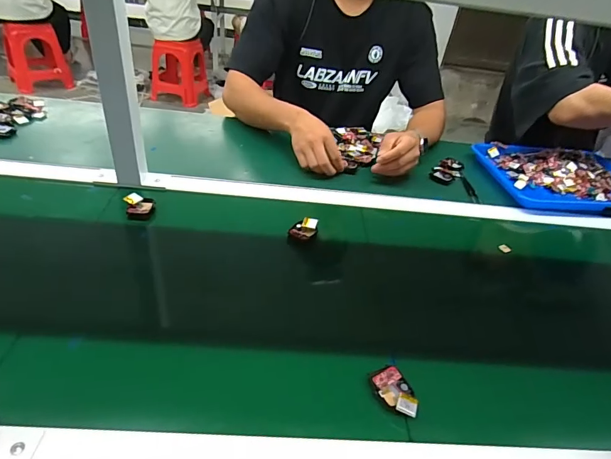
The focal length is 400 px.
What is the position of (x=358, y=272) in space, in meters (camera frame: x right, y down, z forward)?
(0.195, 0.157, 1.464)

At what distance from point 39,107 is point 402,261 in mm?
1115

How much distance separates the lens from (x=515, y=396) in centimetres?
53.7

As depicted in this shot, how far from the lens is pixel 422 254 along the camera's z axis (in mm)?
1368

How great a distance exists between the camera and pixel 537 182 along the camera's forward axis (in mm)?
839

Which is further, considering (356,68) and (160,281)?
(356,68)

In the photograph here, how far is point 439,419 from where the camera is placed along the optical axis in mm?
602

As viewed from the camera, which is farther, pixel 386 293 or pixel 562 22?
pixel 386 293

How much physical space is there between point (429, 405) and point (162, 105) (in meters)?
2.590

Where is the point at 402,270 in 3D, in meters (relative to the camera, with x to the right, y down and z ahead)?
(0.337, 0.142, 1.400)

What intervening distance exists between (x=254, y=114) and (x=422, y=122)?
391mm

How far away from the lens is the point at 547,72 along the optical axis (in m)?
0.858

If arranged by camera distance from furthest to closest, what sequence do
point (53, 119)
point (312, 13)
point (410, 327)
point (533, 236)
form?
point (410, 327), point (533, 236), point (312, 13), point (53, 119)

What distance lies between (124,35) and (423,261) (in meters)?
1.107

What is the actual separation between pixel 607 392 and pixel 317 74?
32.67 inches

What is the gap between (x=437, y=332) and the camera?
4.519ft

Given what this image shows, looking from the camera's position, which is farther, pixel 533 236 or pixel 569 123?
pixel 533 236

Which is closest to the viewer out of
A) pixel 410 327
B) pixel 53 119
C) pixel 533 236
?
pixel 53 119

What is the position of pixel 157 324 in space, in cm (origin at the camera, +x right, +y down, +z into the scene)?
(-31.8, 20.6, 86.7)

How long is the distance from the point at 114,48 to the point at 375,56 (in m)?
0.628

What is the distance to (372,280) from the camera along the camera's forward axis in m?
1.453

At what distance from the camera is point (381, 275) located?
1.435 meters

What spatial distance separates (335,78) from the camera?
3.256 feet
